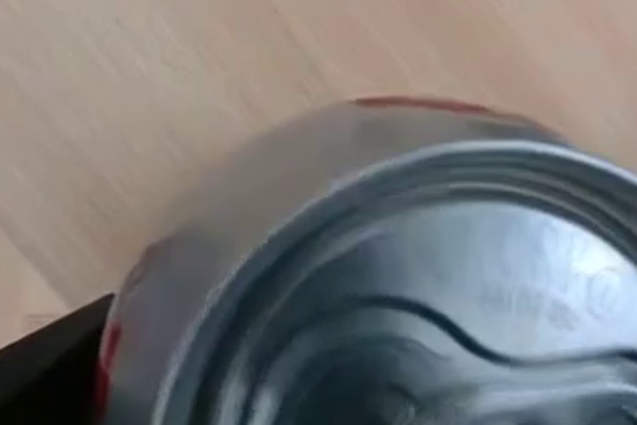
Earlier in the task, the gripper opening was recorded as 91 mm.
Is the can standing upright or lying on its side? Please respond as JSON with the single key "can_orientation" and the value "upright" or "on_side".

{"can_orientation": "upright"}

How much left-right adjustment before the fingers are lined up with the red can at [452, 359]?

Maybe 0.6 cm right.

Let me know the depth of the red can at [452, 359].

Roughly 6.4 cm.

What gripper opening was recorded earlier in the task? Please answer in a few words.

91 mm

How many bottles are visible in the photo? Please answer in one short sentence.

There are no bottles visible in the photo.

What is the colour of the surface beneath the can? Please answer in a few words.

Light beige-brown

